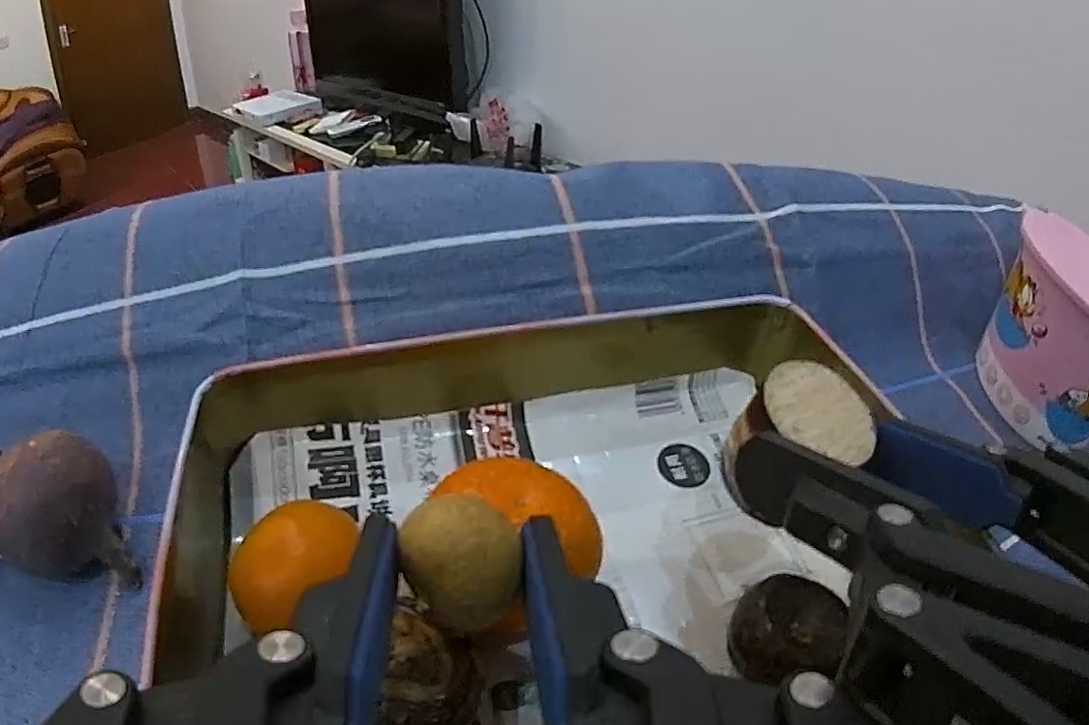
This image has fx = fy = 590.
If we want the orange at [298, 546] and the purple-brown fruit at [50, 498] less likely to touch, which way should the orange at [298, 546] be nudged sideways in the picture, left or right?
Right.

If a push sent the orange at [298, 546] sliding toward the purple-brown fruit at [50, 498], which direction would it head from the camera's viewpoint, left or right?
Left.

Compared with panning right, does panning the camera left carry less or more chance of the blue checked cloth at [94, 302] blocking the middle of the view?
More.

